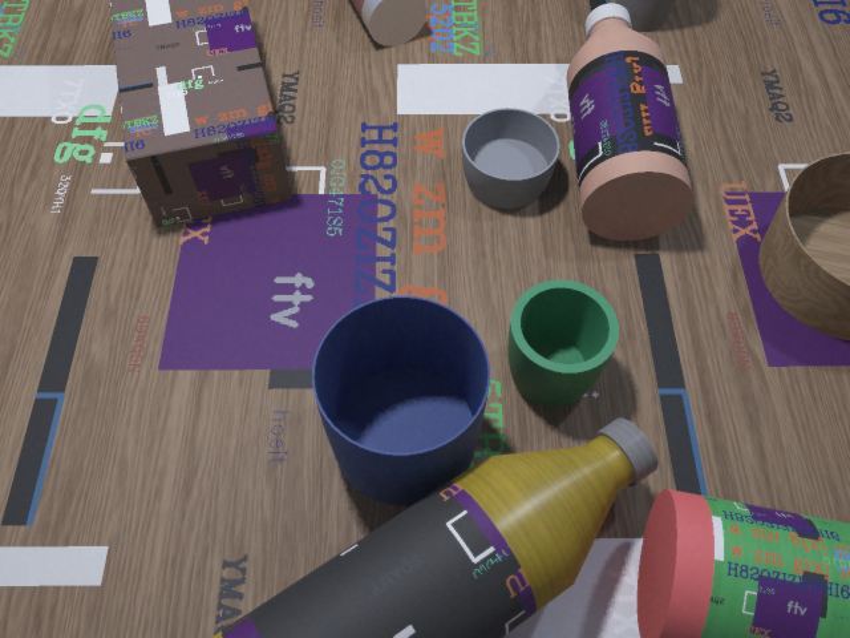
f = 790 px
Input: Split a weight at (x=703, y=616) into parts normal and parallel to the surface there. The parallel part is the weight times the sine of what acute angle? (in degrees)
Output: 43 deg
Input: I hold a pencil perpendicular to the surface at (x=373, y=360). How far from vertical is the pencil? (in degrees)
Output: 88 deg
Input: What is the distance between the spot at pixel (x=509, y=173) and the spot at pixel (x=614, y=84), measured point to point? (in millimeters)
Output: 82 millimeters
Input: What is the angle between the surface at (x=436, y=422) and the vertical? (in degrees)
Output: 90 deg
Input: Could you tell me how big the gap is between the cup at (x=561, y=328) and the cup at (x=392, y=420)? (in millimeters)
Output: 23 millimeters
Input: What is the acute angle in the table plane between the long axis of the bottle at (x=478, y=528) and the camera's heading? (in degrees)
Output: 56 deg
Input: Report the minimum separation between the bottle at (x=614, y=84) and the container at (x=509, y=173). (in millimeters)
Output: 9 millimeters
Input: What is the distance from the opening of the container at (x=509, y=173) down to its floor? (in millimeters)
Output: 24 millimeters
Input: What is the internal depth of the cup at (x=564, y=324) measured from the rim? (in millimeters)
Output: 45 millimeters
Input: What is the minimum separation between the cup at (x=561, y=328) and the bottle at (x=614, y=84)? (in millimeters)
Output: 65 millimeters
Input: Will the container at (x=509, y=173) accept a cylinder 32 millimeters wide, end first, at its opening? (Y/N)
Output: Y
